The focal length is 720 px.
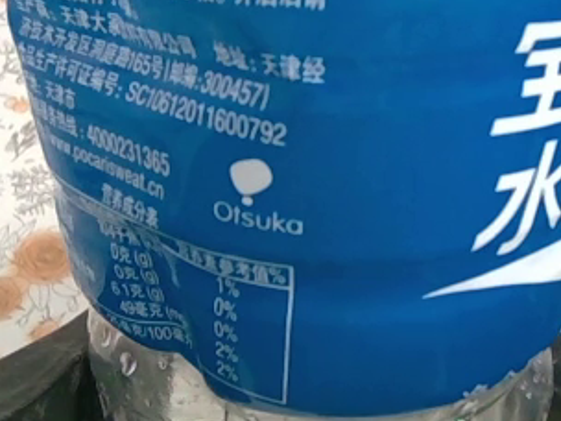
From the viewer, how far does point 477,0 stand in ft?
0.199

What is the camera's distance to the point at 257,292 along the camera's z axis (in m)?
0.072

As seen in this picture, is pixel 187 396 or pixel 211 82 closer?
pixel 211 82

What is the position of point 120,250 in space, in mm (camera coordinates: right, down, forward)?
(-17, 4, 78)

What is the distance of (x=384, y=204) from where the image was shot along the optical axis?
0.066 metres

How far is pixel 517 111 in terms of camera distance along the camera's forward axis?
0.217 feet

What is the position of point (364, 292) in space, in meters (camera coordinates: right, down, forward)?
(0.008, 0.008, 0.070)

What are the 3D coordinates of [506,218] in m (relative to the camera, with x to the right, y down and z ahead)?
(0.022, 0.001, 0.070)

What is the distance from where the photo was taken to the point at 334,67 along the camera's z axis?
6.2 cm

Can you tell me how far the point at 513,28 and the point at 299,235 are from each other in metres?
0.027

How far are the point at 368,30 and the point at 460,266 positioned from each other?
2.5 cm

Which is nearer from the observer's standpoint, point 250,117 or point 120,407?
point 250,117

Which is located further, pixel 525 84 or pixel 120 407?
pixel 120 407

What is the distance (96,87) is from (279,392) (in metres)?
0.036

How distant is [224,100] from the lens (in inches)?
2.56

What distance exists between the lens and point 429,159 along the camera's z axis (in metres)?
0.065

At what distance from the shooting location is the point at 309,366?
7.4 cm

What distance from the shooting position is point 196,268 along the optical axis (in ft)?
0.241

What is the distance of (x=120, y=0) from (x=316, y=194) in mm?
25

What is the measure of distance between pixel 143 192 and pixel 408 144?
0.027 meters
